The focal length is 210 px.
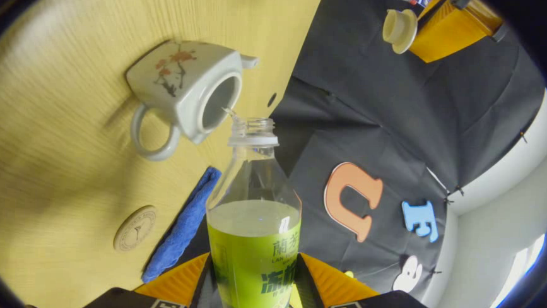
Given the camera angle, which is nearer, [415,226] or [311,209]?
[311,209]

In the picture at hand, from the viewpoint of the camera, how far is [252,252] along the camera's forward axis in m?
0.096

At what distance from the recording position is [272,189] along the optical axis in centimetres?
11.1

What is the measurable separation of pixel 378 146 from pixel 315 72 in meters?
0.545

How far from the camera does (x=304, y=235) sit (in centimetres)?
65.6

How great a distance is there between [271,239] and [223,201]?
0.118ft

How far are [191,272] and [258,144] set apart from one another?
9.8 cm

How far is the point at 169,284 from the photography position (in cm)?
7.8

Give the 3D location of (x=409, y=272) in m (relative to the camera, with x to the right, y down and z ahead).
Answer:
(0.782, 0.717, 0.745)

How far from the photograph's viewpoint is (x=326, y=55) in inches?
31.70

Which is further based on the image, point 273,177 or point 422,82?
point 422,82

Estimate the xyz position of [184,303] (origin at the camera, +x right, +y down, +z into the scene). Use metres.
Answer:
(-0.040, 0.078, 0.061)

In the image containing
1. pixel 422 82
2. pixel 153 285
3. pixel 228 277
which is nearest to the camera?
pixel 153 285

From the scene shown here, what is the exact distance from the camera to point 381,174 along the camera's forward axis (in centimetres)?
95.8

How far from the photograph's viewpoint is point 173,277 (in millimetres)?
86

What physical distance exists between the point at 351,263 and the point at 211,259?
77.1cm

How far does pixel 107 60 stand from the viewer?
0.290ft
